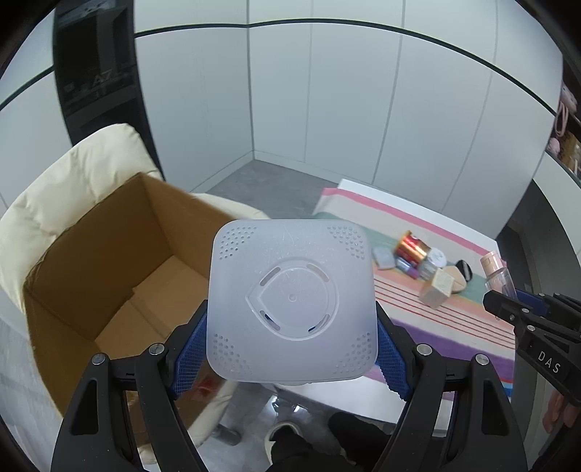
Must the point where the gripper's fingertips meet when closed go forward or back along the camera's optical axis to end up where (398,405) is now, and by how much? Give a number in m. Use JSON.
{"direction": "forward", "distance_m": 0.109}

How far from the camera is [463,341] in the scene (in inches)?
11.57

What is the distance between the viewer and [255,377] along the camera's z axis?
0.085 m

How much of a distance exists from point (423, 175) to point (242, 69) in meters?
1.258

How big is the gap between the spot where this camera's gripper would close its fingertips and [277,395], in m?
0.670

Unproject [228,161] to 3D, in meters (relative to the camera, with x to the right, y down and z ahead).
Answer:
(-0.403, -0.563, 1.390)

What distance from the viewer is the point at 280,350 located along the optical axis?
0.088 metres

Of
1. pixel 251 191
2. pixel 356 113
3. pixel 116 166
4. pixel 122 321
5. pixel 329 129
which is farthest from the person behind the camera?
pixel 251 191

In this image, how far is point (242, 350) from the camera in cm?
8.8

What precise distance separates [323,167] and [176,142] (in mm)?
908

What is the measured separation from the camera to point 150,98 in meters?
0.691

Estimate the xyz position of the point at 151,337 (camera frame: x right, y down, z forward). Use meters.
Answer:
(-0.253, 0.170, 0.329)

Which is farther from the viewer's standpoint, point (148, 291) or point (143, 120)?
point (143, 120)

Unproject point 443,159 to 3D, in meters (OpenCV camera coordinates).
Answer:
(0.819, -0.456, 0.904)

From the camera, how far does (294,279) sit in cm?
10.0

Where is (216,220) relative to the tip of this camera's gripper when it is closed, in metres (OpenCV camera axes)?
(-0.089, -0.065, 0.131)

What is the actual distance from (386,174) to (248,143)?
0.971m

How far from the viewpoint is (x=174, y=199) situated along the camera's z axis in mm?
293

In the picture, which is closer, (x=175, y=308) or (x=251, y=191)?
(x=175, y=308)

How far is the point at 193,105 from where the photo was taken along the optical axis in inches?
36.19

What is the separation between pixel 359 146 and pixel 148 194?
1149 mm

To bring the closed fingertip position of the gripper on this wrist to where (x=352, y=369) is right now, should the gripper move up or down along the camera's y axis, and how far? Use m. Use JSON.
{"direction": "down", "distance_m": 0.020}

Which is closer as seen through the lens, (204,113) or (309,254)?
(309,254)

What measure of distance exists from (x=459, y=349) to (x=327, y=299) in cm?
38.8

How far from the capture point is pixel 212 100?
39.72 inches

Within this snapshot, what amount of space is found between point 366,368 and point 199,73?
4.273ft

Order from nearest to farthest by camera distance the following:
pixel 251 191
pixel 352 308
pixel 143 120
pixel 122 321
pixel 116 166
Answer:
pixel 352 308 < pixel 122 321 < pixel 116 166 < pixel 143 120 < pixel 251 191
